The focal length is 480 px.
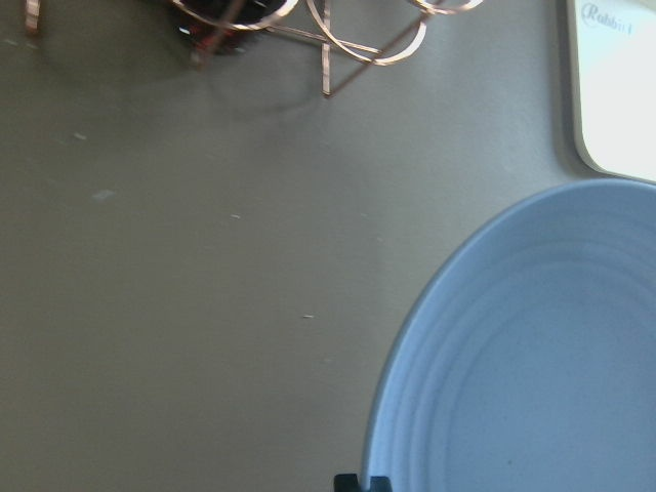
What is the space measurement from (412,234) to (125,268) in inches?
7.71

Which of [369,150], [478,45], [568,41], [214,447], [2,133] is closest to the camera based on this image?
[2,133]

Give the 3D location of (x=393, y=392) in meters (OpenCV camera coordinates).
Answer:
(0.023, 0.051, 0.169)

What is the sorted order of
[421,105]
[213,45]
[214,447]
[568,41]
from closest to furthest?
[214,447]
[213,45]
[421,105]
[568,41]

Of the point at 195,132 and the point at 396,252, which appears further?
the point at 396,252

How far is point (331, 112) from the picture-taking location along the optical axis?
33.1 centimetres

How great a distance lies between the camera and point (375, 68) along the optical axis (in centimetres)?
35.2

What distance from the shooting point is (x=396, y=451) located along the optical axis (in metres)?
0.172

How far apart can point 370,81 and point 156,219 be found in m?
0.183

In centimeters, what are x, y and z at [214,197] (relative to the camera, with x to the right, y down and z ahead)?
(-6.9, -3.1, 28.9)

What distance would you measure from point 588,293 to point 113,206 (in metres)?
0.244

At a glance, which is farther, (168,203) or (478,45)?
(478,45)

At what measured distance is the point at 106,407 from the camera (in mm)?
250

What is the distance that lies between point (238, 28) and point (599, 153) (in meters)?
0.357

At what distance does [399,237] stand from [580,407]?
6.61 inches

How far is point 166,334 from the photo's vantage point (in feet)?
0.880

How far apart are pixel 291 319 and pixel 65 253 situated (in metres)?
0.133

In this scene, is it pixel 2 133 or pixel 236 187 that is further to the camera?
pixel 236 187

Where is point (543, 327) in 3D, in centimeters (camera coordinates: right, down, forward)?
(9.4, 3.4, 20.8)

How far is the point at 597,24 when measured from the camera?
0.475 meters

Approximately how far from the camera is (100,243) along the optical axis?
25.8cm

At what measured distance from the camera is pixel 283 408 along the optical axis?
0.294 m

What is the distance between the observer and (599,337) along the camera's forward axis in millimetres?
214
